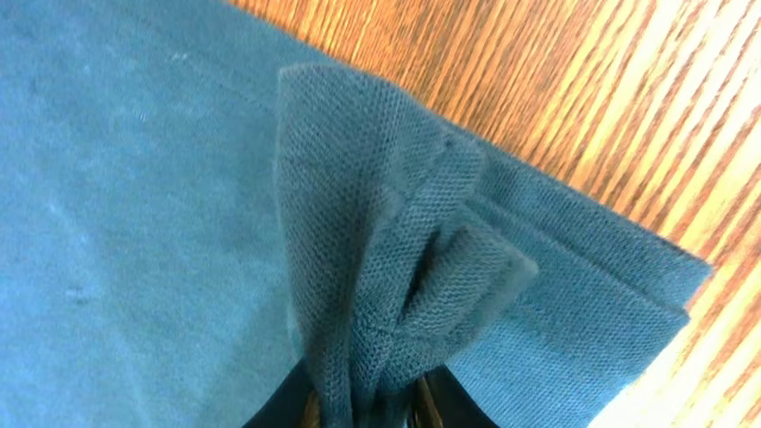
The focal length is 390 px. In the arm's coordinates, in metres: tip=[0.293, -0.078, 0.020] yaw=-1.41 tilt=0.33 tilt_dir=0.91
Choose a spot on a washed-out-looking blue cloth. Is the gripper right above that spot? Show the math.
Washed-out-looking blue cloth: pixel (159, 250)
Where the gripper would land: (376, 354)
Offset right in the picture ≈ -0.089 m
Offset up in the picture ≈ 0.010 m
Picture right, in the arm's axes = (cos(yaw), sin(yaw)) = (cos(-1.41), sin(-1.41)) = (0.160, -0.987)
Picture up, in the arm's axes = (-sin(yaw), cos(yaw)) = (0.987, 0.160)
Move = offset right × picture right + offset up × picture up = -0.089 × (0.160, -0.987) + 0.010 × (0.987, 0.160) = (-0.004, 0.089) m
Goal = tip + move = (0.293, -0.078) + (-0.004, 0.089) = (0.289, 0.011) m
Length of the move = √((-0.004)² + 0.089²) = 0.089 m
Lined up (within 0.02 m)? 0.089 ≥ 0.02, so no
